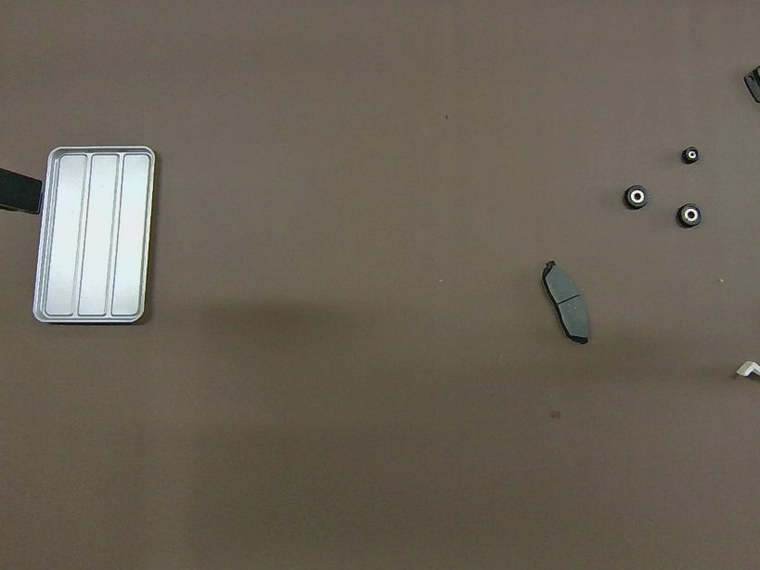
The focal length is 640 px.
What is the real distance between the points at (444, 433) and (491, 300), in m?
0.187
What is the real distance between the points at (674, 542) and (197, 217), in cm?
77.0
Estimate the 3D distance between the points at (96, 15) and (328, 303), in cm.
54.4
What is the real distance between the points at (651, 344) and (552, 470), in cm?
21.5
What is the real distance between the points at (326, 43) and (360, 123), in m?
0.135
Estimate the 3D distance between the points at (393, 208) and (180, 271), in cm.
30.1
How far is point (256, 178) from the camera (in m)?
0.891
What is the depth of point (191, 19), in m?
0.924
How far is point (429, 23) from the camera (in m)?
0.925
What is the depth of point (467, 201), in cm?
88.7
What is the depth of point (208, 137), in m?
0.893
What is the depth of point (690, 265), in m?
0.879
